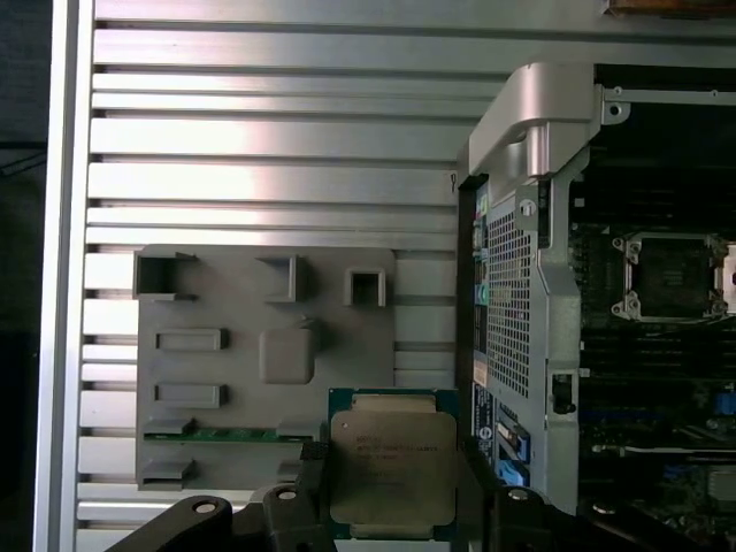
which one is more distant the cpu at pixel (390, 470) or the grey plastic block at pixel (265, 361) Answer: The grey plastic block.
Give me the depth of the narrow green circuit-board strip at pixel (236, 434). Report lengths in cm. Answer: 37.2 cm.
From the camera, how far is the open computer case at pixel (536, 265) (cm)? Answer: 24.4 cm.
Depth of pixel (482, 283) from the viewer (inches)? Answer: 14.0 in.
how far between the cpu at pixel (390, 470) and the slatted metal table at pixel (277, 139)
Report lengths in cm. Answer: 32.4 cm.
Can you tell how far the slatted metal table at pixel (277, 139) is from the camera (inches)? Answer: 15.8 in.
